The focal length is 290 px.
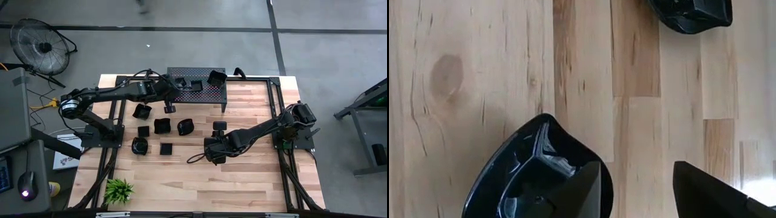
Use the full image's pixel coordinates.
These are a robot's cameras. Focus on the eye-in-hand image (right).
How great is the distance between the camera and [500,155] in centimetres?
16.6

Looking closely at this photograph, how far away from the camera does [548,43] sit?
0.672ft

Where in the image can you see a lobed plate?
(524, 184)

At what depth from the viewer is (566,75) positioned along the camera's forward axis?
207 millimetres

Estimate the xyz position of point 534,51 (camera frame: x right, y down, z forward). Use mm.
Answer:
(-32, -39, 201)

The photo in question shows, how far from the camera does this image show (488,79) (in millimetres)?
191

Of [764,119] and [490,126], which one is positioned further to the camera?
[764,119]

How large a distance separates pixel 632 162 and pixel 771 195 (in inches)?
6.45

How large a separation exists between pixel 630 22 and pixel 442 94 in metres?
0.142

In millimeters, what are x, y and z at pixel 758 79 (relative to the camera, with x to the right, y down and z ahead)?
(175, -30, 269)

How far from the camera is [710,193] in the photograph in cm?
7.3

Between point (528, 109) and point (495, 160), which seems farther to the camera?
point (528, 109)

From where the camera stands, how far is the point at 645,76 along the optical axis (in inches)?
8.98

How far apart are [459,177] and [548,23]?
0.380 feet

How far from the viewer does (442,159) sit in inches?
7.08

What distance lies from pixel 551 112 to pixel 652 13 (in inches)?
4.57

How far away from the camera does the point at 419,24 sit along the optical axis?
18.1cm

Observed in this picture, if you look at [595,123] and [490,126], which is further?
[595,123]
